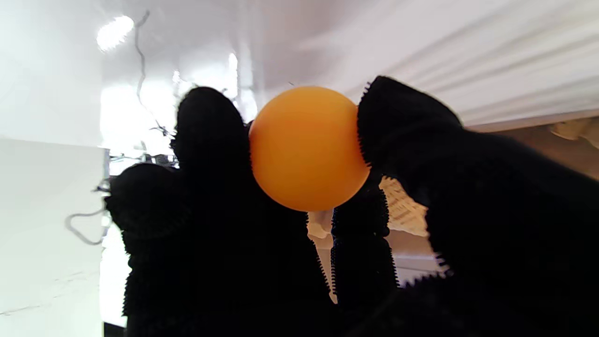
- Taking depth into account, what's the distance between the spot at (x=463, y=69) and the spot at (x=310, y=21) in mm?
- 107 millimetres
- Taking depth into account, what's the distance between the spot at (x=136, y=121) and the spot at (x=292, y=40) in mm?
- 169 millimetres
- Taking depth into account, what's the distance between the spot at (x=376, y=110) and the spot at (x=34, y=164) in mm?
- 676 millimetres
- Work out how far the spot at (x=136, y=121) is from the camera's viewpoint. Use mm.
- 214 millimetres
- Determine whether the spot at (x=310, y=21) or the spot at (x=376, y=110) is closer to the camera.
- the spot at (x=376, y=110)
